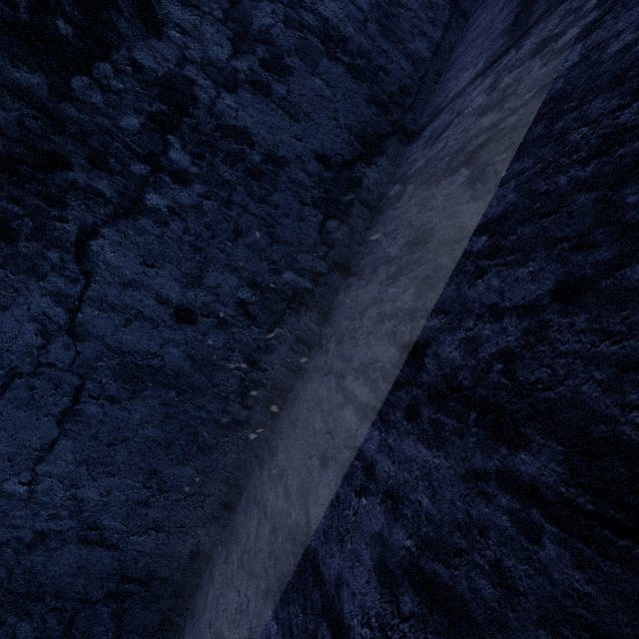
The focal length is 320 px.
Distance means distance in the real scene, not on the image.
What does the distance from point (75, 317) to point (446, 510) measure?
8.80 feet

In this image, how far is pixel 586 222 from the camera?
100cm

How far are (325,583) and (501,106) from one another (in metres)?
2.59

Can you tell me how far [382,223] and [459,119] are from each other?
0.90m

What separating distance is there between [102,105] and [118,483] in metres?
2.88

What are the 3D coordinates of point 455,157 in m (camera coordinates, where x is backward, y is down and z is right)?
(-2.09, -1.06, 0.89)

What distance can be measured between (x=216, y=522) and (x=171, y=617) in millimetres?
766

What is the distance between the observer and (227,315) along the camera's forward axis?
8.85ft

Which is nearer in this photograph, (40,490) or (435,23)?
(40,490)

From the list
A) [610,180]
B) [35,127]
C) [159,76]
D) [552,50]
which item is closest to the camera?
[610,180]

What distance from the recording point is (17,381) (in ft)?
7.45

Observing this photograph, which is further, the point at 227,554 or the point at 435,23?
the point at 435,23

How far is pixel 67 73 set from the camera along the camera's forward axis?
7.45ft

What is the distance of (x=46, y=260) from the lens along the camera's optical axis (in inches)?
91.4

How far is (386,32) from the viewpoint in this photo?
317cm

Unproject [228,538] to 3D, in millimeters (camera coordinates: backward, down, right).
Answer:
(-2525, 1732, -722)

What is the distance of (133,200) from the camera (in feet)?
8.17

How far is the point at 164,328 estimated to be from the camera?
2.56 metres

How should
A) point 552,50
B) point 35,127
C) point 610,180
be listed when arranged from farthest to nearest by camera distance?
point 35,127 > point 552,50 > point 610,180

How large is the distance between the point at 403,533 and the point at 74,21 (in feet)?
11.7

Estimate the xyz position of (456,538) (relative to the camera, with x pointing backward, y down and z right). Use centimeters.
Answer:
(-90, 61, 38)

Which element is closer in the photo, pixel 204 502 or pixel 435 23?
pixel 204 502

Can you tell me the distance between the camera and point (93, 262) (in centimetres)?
241
